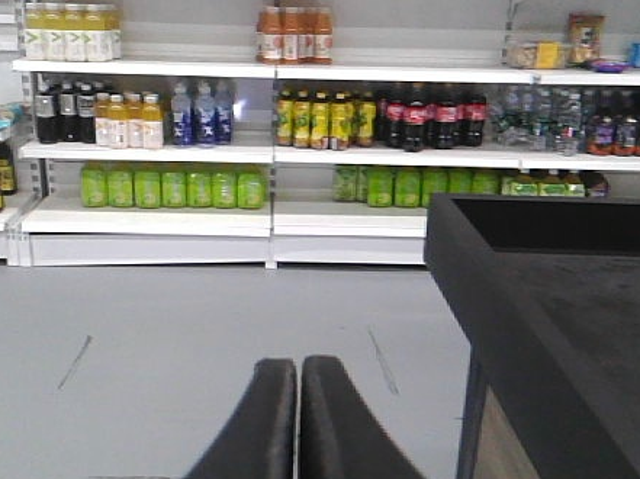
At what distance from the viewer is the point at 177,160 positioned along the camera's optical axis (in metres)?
2.529

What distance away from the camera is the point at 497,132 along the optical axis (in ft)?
9.252

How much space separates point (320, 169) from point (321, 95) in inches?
15.29

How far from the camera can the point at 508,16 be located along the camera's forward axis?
8.965ft

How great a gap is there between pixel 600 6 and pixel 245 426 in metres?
2.990

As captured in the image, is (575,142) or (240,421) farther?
(575,142)

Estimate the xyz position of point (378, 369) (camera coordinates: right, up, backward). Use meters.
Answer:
(0.158, -0.358, -1.988)

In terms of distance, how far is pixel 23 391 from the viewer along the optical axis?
5.913 ft

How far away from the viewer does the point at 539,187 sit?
104.17 inches

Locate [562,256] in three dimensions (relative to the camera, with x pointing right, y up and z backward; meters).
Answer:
(0.321, -0.022, -0.970)

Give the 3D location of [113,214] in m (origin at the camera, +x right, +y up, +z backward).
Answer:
(-0.760, 0.093, -2.625)

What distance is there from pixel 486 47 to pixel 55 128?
5.359 ft

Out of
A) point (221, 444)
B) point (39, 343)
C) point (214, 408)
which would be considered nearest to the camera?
point (221, 444)

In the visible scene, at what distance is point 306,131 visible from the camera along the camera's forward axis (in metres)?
2.590

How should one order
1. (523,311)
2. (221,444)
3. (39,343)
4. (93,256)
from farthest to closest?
(93,256)
(39,343)
(523,311)
(221,444)

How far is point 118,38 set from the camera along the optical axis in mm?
2507

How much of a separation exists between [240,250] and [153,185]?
0.418 m

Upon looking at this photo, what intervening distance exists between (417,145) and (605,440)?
218.4 centimetres

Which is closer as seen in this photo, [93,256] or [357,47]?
[93,256]

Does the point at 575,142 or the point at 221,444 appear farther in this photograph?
the point at 575,142

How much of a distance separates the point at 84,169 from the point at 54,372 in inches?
39.01

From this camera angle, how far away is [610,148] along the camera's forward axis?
264.4cm

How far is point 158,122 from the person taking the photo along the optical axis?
8.109ft
